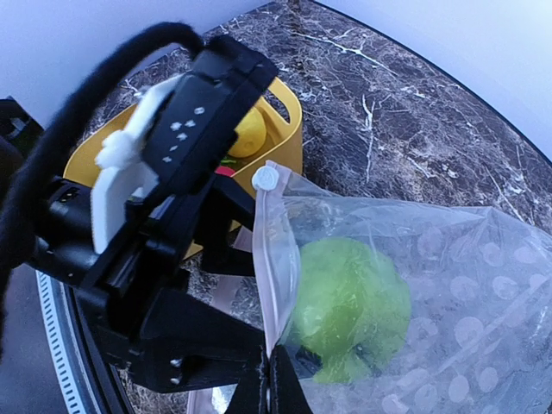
(1) Which lies at a shorter distance from the camera: the point at 397,393 or the point at 479,289?
Solution: the point at 397,393
(2) distance from camera to the point at 410,355 in cm?
Solution: about 25.6 centimetres
(3) Find the depth of the point at 292,153. Give it in cm.
Solution: about 30.6 centimetres
(4) For the point at 523,260 and the point at 496,359, which is farther from the camera?
Solution: the point at 523,260
